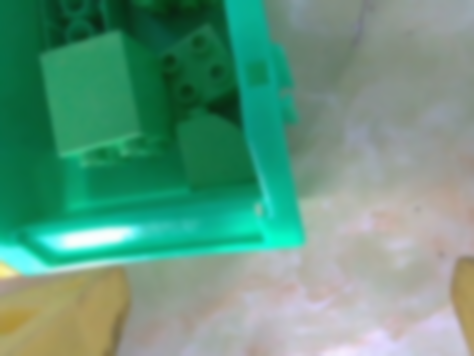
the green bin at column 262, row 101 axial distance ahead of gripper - 1 in.
